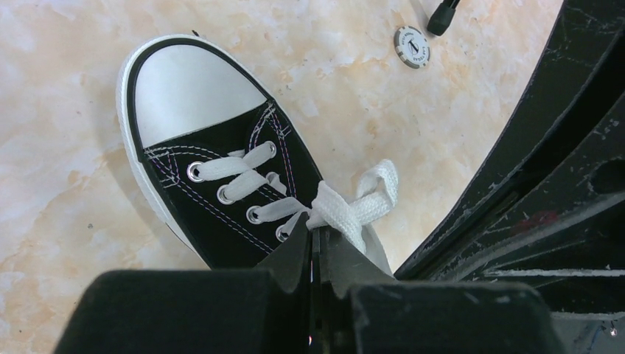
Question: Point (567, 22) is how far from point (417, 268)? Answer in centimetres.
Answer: Around 8.7 centimetres, point to point.

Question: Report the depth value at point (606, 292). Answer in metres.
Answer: It's roughly 0.110 metres from the lens.

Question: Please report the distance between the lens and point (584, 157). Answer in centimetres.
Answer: Point (584, 157) sits about 8.1 centimetres away.

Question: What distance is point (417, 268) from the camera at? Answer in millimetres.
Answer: It's about 110 millimetres away.

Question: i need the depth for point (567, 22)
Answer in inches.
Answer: 3.5 inches or so.

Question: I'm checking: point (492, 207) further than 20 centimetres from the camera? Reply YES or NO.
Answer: NO

